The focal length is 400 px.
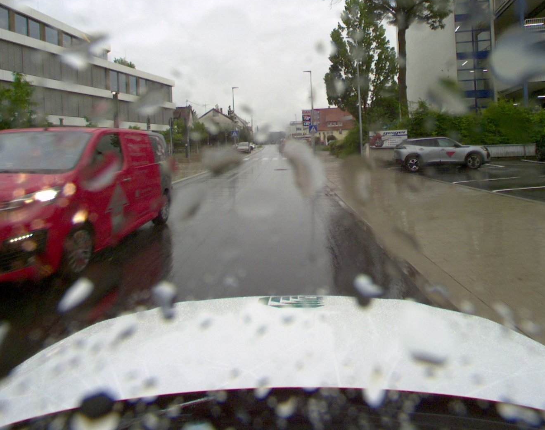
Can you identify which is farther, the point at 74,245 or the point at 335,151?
the point at 335,151

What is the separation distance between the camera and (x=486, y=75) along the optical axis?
35.8m

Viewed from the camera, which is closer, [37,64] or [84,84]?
[37,64]

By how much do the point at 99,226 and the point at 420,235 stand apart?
4741mm

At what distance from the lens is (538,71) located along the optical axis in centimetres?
2409

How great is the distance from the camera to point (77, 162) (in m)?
4.90

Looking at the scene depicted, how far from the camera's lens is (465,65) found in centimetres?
3302

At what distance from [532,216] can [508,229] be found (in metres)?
1.22

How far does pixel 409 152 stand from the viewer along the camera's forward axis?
1772 centimetres

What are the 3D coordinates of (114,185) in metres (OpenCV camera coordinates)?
(-2.20, -0.43, 5.68)

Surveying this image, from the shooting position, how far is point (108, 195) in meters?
5.49

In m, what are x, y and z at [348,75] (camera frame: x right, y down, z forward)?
(7.57, -13.61, 37.77)

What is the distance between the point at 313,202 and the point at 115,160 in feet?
102

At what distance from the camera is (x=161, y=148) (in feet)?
26.1

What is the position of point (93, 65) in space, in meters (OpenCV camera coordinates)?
(-24.37, -20.10, 52.60)

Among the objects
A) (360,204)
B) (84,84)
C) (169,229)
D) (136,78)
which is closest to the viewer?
(169,229)

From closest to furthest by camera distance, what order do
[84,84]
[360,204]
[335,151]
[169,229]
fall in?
[169,229] < [360,204] < [335,151] < [84,84]

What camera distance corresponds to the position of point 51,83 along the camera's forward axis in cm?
4584

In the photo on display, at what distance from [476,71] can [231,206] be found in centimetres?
2847

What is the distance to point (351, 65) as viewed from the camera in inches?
1393

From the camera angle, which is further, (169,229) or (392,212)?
(392,212)

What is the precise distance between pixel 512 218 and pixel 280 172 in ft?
94.9

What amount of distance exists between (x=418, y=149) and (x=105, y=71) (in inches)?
2017
